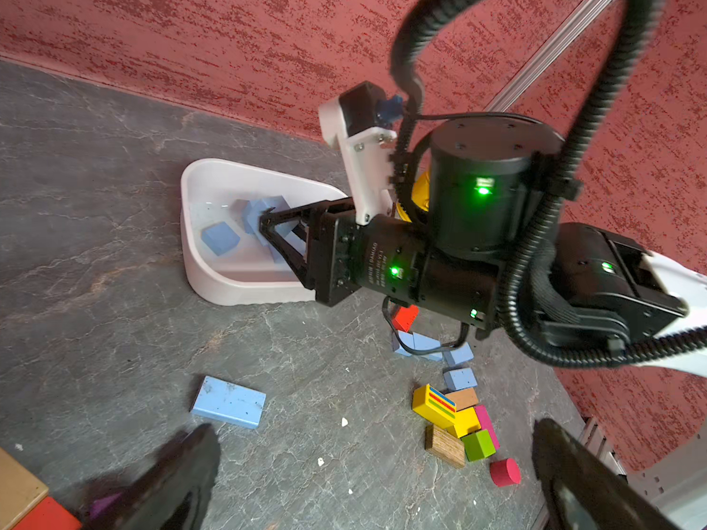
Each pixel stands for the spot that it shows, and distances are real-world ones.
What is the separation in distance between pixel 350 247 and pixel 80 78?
448 mm

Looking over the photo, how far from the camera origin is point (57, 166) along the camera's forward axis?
0.35 metres

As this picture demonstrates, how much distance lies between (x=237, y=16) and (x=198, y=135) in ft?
0.52

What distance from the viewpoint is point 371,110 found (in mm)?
209

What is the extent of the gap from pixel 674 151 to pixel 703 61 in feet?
0.51

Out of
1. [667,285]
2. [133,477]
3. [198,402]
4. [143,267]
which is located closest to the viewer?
[667,285]

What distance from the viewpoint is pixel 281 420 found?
34.2cm

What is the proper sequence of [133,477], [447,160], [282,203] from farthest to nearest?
[282,203] → [133,477] → [447,160]

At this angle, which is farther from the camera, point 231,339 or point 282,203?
point 282,203

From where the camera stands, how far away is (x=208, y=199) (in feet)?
1.36

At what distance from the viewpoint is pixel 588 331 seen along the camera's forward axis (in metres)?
0.17

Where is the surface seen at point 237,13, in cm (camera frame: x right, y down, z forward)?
(-15.4, -31.6, 43.0)

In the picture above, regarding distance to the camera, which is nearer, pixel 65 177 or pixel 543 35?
pixel 65 177

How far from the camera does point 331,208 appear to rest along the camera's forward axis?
0.24 metres

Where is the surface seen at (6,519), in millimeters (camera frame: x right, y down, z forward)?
(-199, 137, 202)

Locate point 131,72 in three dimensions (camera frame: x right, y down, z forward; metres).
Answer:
(-0.301, -0.247, 0.452)

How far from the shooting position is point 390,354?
473mm

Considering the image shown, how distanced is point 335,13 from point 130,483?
57.1 centimetres

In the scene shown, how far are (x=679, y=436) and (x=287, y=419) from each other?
2.628 ft

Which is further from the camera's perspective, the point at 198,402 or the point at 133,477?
the point at 198,402

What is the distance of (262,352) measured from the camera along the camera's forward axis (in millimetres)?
368

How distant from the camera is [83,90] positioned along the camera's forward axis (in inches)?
16.17

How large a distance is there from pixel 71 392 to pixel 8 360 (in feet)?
0.15
